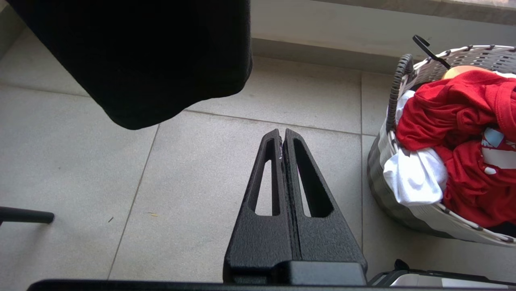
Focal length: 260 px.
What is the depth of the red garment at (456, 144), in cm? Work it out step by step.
Actual size ≈ 19.4 cm
Opposite edges: (456, 76), (456, 212)
Apparent size = 212 - 76 = 136 px
Depth = focal length × actual size / apparent size = 260 × 19.4 / 136 = 37.1 cm
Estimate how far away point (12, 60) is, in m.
0.862
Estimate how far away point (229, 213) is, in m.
0.689
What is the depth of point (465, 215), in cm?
36.7
